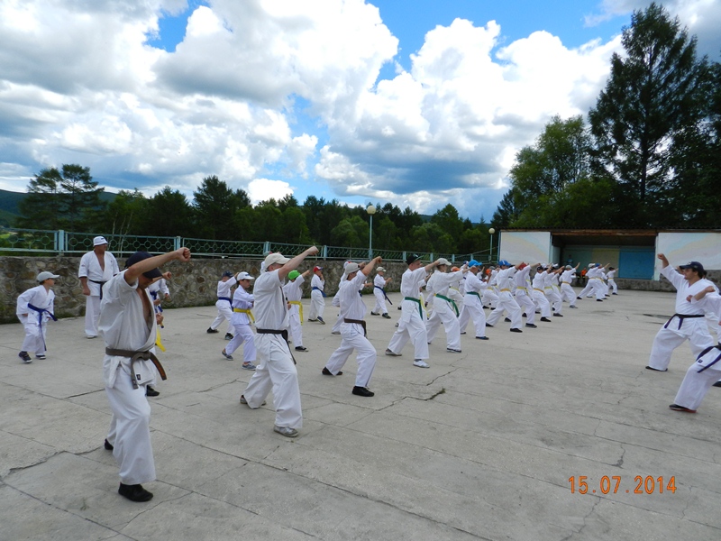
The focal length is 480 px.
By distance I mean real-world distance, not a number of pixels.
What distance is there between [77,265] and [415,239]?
168ft

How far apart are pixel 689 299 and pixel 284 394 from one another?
6096 millimetres

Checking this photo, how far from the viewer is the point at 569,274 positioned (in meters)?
19.4

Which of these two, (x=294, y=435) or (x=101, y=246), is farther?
(x=101, y=246)

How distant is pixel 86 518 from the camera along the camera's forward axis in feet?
10.3

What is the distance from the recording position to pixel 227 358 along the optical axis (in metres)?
8.03

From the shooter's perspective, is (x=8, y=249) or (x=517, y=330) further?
(x=517, y=330)

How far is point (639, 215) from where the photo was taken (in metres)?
39.5

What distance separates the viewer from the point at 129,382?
140 inches

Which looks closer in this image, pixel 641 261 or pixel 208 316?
pixel 208 316

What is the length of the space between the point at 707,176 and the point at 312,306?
36702 millimetres

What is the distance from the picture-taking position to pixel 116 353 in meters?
3.62

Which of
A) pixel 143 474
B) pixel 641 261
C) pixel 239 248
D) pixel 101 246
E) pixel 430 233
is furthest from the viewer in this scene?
pixel 430 233

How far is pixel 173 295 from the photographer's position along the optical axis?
13953 mm

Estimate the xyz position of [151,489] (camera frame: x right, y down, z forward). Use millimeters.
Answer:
(-1545, 1618, 3561)

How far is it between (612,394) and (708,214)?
37155 millimetres

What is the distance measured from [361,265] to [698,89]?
42.5m

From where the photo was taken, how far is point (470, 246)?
67.8 meters

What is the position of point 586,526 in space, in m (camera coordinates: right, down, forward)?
(1.55, 1.76, 3.30)

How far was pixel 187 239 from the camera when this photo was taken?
14336 millimetres

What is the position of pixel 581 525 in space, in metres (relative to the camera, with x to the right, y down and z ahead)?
(1.52, 1.75, 3.31)

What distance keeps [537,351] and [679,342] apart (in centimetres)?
261

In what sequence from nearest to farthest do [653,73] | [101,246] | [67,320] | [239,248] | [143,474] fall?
[143,474]
[101,246]
[67,320]
[239,248]
[653,73]
